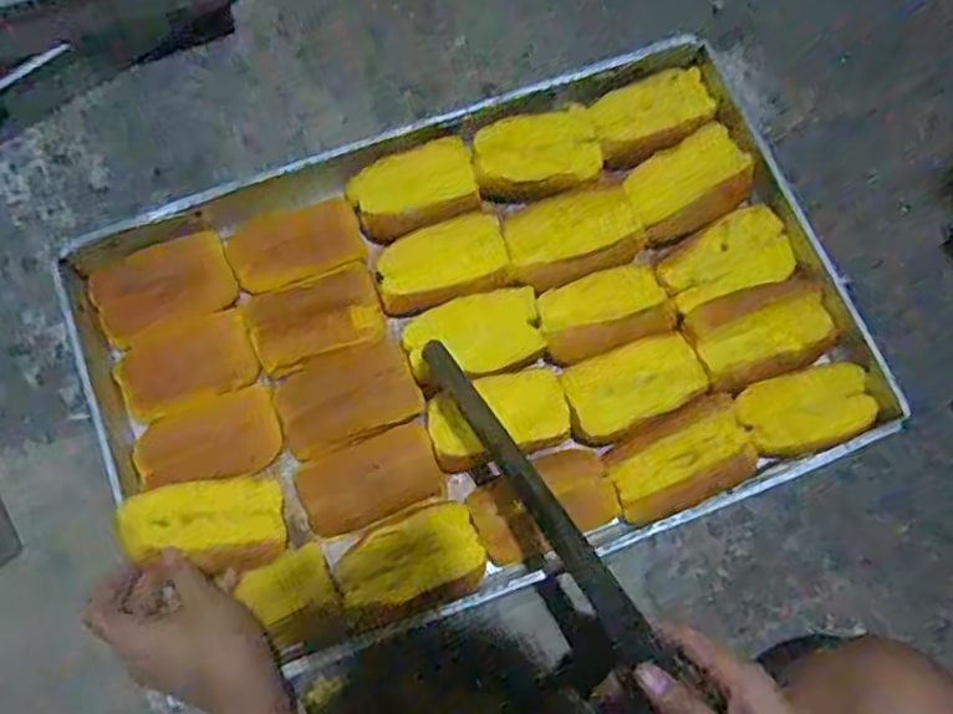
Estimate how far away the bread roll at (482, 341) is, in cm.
65.2
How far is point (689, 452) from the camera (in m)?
0.610
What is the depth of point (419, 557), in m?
0.597
